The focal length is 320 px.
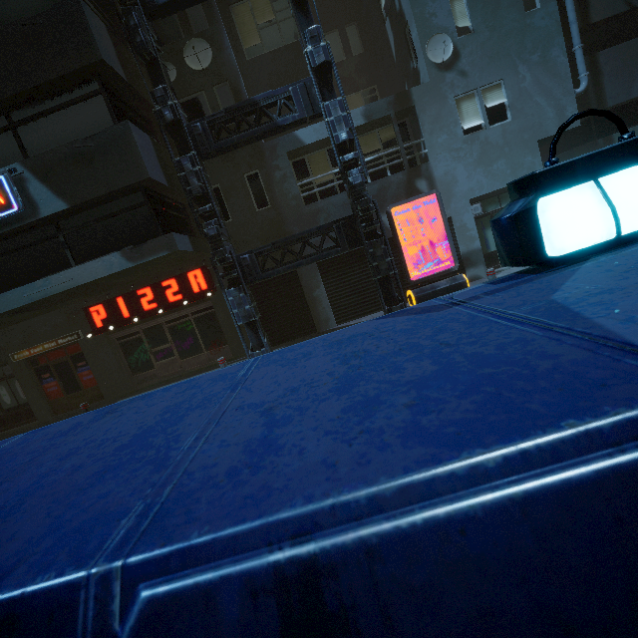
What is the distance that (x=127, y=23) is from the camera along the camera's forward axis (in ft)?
28.5

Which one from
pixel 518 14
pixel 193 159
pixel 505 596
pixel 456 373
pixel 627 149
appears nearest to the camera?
pixel 505 596

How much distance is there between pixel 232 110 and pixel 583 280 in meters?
10.7

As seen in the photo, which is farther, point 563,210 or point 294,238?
point 294,238

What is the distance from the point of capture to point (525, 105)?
35.6 ft

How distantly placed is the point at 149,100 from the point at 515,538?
13568mm

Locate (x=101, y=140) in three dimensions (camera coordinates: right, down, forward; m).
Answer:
(-5.73, -4.71, 8.40)

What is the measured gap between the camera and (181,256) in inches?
395

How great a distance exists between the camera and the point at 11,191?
8531 millimetres

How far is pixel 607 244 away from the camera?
1381 millimetres

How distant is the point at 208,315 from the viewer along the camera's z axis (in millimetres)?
12555

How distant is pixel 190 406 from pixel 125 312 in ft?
41.7

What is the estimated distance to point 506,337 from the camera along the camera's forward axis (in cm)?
84

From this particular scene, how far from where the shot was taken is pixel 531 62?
34.9ft

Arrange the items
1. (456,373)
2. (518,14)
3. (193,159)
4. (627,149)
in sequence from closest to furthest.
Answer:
(456,373) < (627,149) < (193,159) < (518,14)

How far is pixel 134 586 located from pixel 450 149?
13.3 m

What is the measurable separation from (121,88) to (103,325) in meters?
7.84

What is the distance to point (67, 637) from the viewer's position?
47 cm

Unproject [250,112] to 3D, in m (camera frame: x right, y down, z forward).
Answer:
(-2.04, -6.19, 9.54)

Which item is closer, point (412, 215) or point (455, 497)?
point (455, 497)

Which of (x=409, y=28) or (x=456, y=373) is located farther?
(x=409, y=28)

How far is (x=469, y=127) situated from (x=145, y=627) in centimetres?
1373

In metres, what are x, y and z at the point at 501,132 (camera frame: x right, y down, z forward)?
(6.31, -6.45, 11.00)
